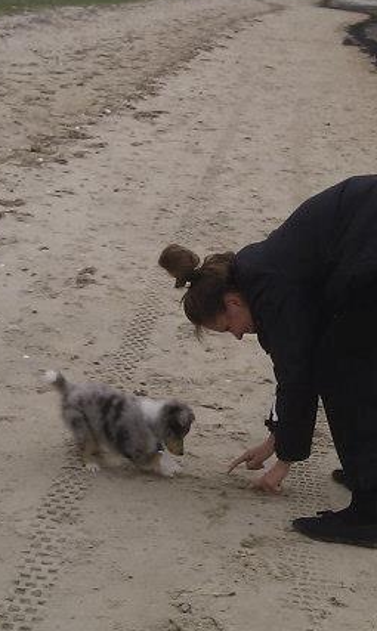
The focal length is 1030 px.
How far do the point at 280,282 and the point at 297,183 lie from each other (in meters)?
6.00

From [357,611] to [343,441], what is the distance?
732 millimetres

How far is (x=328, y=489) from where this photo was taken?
15.6 feet

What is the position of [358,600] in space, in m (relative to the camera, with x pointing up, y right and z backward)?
(-1.05, 0.63, -3.84)

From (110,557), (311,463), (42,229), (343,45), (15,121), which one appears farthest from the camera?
(343,45)

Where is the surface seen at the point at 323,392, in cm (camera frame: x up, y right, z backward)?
(-31, 55, -424)

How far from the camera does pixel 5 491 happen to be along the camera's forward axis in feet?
14.2

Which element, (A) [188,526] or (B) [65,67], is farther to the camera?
(B) [65,67]

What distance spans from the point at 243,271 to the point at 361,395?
0.69 meters

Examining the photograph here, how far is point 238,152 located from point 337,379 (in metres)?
7.15

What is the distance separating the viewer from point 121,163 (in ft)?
31.5

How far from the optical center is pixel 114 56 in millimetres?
16771

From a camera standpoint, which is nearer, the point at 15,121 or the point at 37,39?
the point at 15,121

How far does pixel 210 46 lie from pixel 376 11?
29.2 meters

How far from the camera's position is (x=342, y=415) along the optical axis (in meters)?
4.21

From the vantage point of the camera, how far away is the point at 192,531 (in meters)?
4.23

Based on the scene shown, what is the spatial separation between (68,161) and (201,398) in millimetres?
4324

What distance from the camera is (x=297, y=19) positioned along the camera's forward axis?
3569cm

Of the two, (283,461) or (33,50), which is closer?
(283,461)

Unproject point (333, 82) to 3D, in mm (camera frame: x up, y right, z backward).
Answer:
(4212, 2611, -18464)

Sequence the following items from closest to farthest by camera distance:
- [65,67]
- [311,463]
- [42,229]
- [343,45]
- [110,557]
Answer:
[110,557] < [311,463] < [42,229] < [65,67] < [343,45]

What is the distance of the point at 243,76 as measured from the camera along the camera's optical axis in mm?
17426

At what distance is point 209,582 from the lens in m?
3.84
